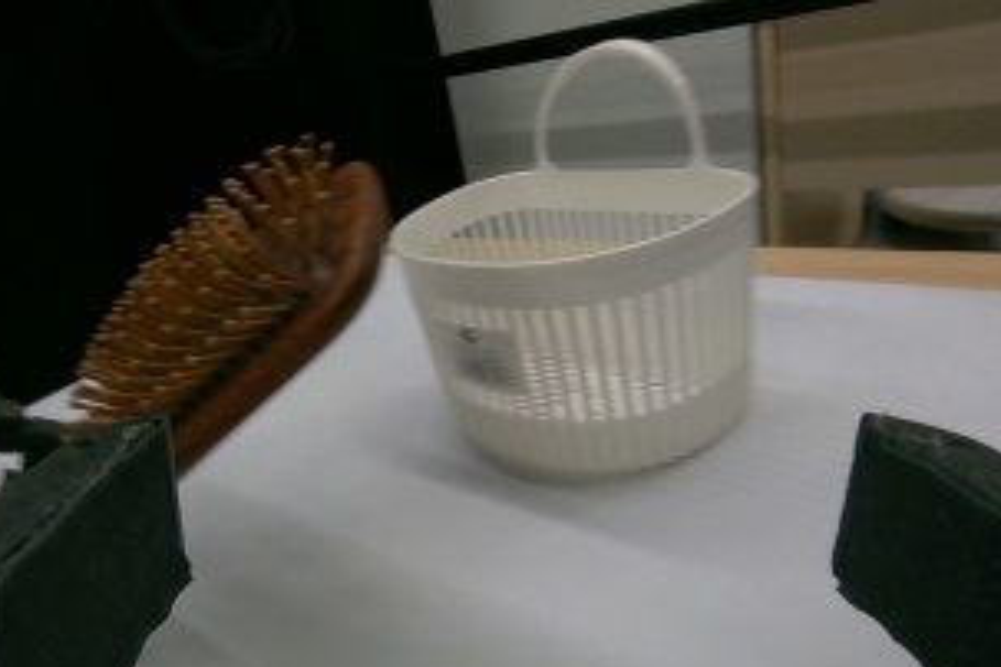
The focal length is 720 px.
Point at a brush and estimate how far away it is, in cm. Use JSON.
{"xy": [239, 282], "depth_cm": 20.5}
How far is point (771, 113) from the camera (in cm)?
133.9
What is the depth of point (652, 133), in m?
1.489
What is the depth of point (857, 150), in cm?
129.3
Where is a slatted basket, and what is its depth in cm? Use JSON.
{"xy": [593, 325], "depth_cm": 25.9}
